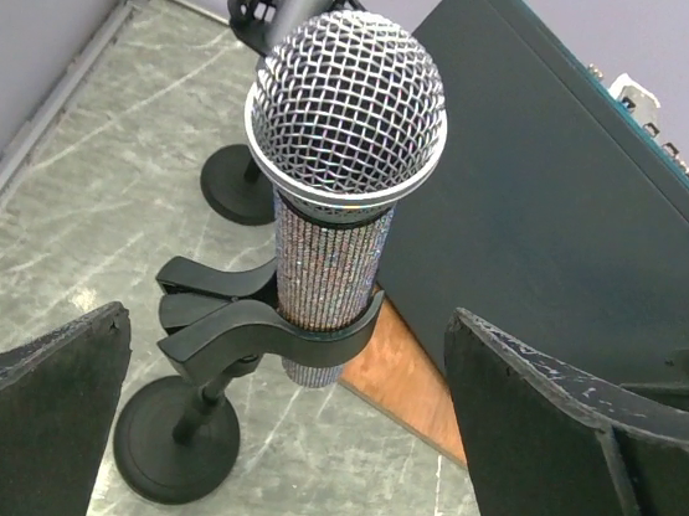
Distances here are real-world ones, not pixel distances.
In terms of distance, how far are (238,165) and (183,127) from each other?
8.9 cm

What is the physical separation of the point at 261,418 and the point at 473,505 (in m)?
0.24

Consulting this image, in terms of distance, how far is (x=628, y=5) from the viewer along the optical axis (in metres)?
0.68

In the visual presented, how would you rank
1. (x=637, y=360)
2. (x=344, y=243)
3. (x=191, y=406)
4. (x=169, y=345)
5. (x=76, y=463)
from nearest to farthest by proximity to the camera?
(x=76, y=463)
(x=344, y=243)
(x=169, y=345)
(x=191, y=406)
(x=637, y=360)

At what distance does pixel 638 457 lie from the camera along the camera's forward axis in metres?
0.07

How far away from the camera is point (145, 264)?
539 mm

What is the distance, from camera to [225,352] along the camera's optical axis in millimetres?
231

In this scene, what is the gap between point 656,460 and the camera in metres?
0.06

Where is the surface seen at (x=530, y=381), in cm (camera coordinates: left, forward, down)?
(-3.2, 9.5, 2.1)

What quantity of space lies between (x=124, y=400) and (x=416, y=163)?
0.42 metres

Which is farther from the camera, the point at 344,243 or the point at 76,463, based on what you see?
the point at 344,243

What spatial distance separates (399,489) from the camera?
537mm

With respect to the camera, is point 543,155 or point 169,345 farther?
point 543,155

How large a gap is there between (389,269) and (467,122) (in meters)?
0.18

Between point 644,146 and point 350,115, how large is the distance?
1.360ft

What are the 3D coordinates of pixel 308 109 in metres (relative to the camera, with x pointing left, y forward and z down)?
(0.009, 0.129, -0.036)

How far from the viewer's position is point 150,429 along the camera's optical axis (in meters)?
0.45

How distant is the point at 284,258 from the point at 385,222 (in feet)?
0.13

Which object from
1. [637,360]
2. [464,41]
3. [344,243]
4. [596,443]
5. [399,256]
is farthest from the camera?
[399,256]

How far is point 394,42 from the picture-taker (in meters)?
0.13

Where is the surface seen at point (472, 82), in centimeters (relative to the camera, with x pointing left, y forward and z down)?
(-12.2, 52.2, -16.9)

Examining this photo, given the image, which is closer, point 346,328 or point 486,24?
point 346,328

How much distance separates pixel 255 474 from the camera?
1.598 ft
